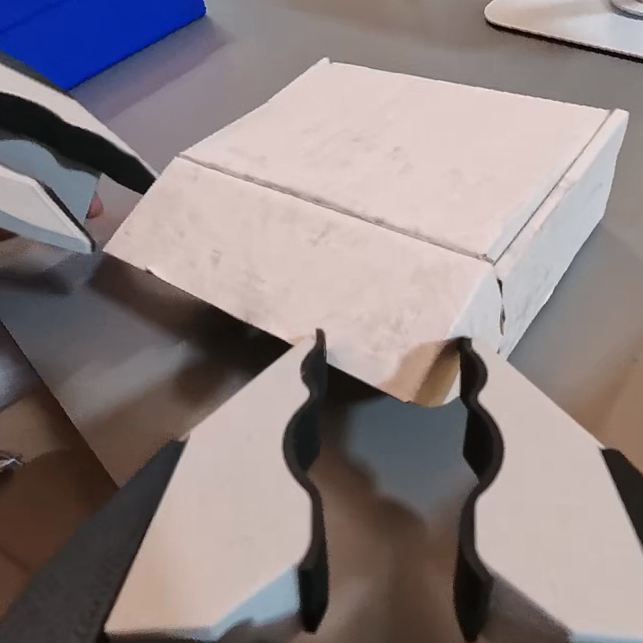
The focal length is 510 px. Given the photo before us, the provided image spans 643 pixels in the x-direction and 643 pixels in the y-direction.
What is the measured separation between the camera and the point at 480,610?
0.067 metres

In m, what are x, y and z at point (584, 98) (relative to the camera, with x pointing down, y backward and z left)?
(-0.131, -0.304, -0.162)

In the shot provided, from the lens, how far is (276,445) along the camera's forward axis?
91mm

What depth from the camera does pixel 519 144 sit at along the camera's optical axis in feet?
0.633

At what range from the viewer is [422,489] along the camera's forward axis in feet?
0.561

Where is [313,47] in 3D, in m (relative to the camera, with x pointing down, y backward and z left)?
(-0.209, -0.435, -0.001)

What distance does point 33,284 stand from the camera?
0.312 m

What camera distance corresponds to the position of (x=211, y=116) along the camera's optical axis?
1.302 ft

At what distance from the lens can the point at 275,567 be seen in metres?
0.068

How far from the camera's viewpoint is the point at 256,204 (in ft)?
0.660

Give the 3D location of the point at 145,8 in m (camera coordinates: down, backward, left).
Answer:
(-0.254, -0.490, 0.138)

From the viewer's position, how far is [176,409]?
22.6 cm
